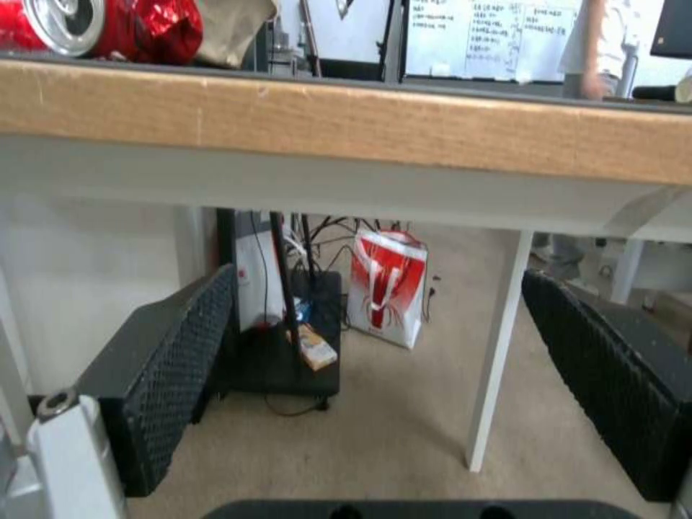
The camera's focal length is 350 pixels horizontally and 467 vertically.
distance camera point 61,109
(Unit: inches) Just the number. 5.4
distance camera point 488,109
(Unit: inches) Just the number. 5.3
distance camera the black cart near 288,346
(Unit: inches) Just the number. 47.2
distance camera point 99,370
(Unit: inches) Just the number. 2.6
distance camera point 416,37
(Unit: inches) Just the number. 92.2
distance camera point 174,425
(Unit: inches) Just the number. 3.1
